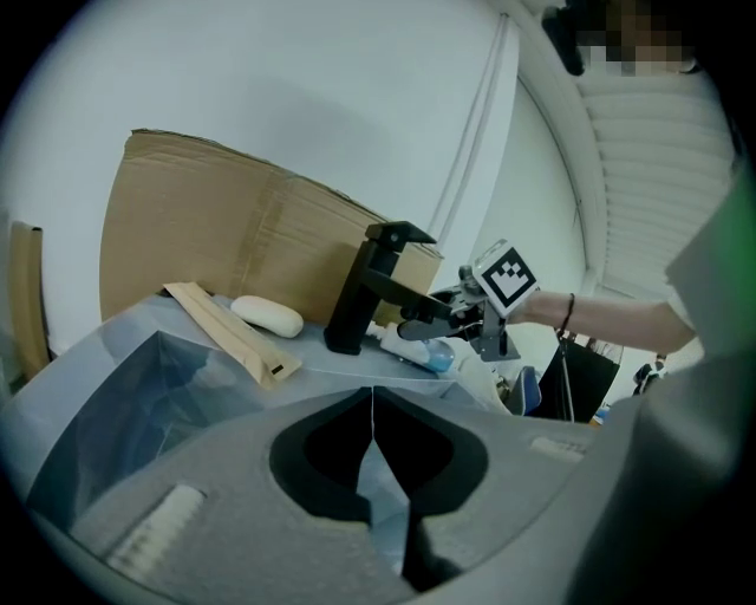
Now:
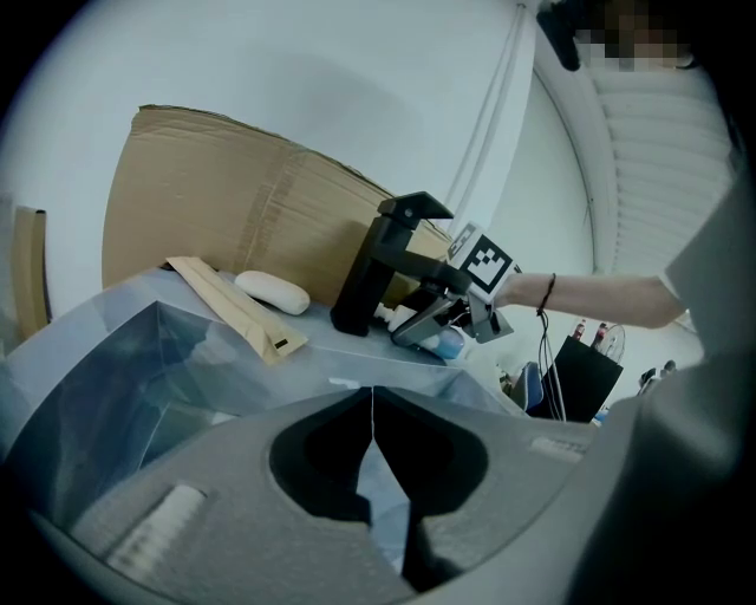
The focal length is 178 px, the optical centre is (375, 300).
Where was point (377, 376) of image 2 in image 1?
hidden
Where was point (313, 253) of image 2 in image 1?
[305, 276]
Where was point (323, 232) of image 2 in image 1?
[314, 255]
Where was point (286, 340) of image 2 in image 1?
[282, 366]
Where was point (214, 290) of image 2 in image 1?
[211, 318]
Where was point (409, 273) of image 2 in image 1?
[392, 300]
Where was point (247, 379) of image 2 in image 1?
[246, 401]
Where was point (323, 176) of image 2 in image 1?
[312, 201]
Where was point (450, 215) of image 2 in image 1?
[432, 240]
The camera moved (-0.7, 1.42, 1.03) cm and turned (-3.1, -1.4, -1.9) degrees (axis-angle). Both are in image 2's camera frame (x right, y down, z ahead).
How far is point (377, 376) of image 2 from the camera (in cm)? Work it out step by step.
In image 1: hidden, so can't triangulate
Estimated depth ≈ 20.8 cm
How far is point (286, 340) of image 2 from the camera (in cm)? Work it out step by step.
In image 1: (282, 366)
Lens distortion: too large to triangulate
Estimated depth ≈ 13.7 cm
